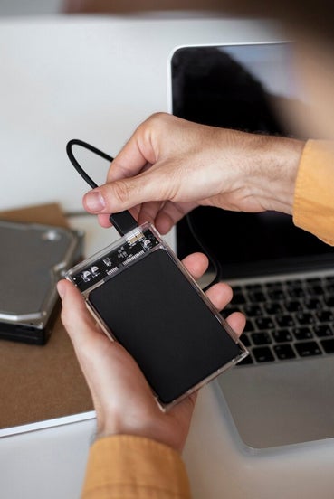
The estimated depth of the circuit board from the camera is 64.6 cm.
From the lens, the black usb cable is about 66.2 cm away.
Behind the transparent plastic case near <157, 314>, at a greater camera distance, sits the spot at pixel <320, 93>, by 11.7 cm.
Taking depth into account, the black usb cable near <115, 219> and the spot at pixel <24, 84> are 19.1 cm apart.
Checking the spot at pixel <224, 141> against the spot at pixel <14, 210>, the one with less depth is the spot at pixel <224, 141>.
From the lens, the spot at pixel <24, 84> is about 78.0 cm away.
